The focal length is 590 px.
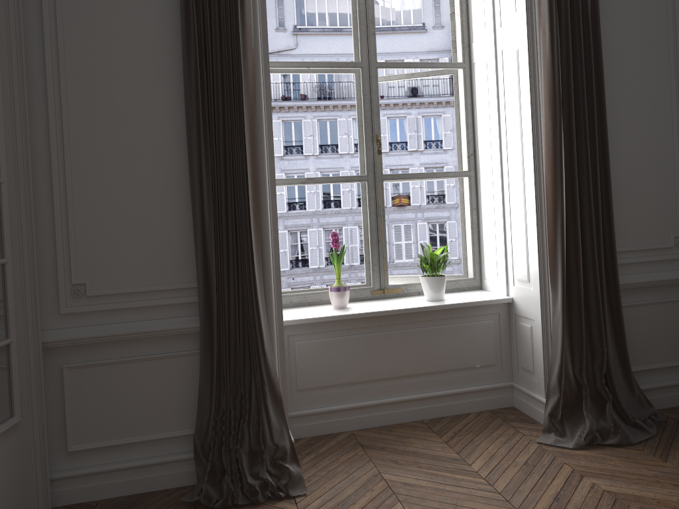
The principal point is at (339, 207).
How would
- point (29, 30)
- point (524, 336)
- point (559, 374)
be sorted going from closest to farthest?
point (29, 30)
point (559, 374)
point (524, 336)

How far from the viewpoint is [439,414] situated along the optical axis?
3.56 metres

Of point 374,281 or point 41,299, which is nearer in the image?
point 41,299

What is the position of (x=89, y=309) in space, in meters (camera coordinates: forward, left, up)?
(2.77, 1.18, -0.48)

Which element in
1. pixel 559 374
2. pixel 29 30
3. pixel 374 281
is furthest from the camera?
pixel 374 281

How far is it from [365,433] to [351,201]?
3.64 metres

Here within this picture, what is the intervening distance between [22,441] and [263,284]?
4.03ft

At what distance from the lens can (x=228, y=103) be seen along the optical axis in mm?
2840

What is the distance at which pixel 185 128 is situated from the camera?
114 inches

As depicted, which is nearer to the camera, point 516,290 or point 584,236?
point 584,236

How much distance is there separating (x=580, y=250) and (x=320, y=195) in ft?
12.5

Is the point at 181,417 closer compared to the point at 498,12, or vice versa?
the point at 181,417

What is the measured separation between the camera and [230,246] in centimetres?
286

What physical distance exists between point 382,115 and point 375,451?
14.3ft

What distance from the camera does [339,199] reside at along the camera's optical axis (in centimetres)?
672

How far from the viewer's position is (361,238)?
677cm

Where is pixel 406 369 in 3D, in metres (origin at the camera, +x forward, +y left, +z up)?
(3.53, -0.41, -0.98)

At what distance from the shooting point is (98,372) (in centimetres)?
278

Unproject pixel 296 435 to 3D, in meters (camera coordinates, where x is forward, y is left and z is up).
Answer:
(3.35, 0.24, -1.31)

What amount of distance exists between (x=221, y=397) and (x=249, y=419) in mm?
178

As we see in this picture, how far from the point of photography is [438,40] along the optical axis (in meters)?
6.83

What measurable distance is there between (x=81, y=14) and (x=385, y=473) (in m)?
2.65

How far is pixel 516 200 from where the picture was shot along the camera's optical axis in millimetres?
3539
